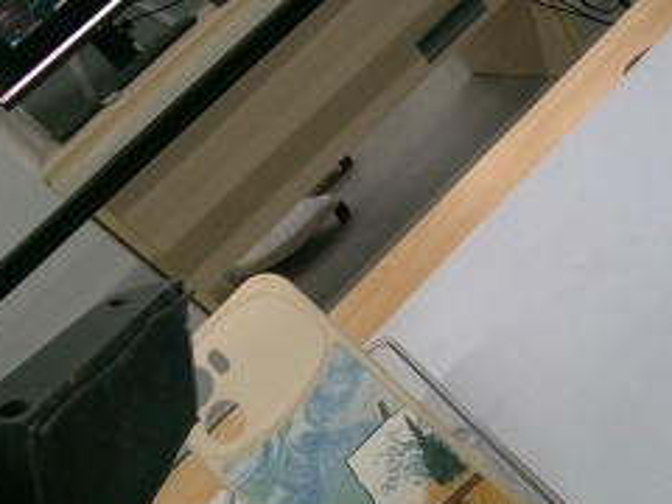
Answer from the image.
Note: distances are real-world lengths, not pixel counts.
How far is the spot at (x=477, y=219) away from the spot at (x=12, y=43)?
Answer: 144.5 centimeters
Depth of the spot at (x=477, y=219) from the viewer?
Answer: Around 45.4 centimeters.
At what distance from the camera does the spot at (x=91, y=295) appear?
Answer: Maybe 132.8 centimeters.
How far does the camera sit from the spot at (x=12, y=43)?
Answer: Around 151.6 centimeters.
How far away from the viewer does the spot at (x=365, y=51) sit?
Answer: Estimated at 142.7 centimeters.
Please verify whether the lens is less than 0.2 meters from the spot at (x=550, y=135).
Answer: No
